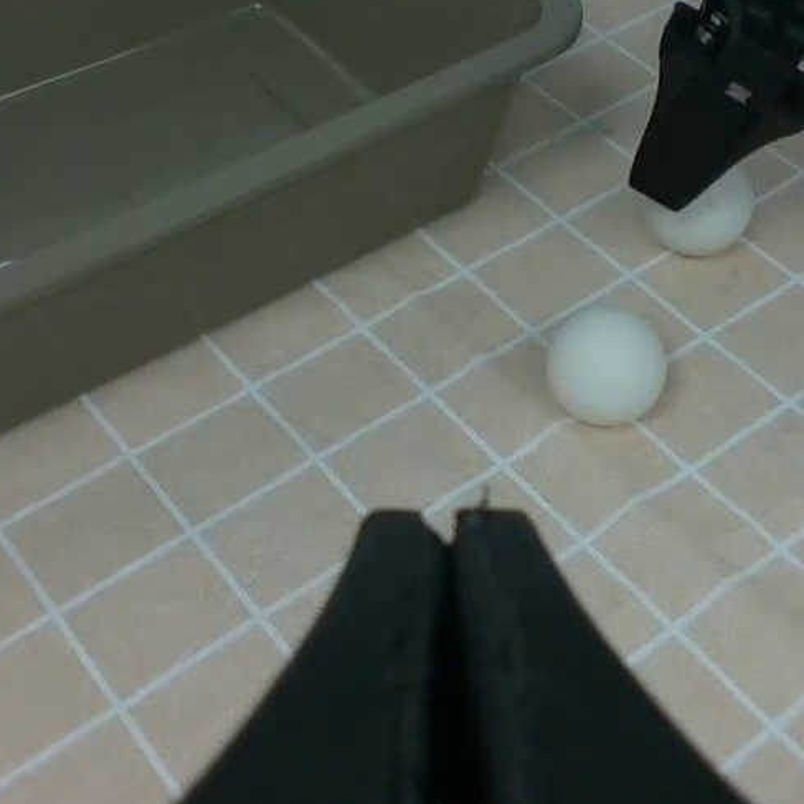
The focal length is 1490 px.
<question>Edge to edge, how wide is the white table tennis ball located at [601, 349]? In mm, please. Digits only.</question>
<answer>40</answer>
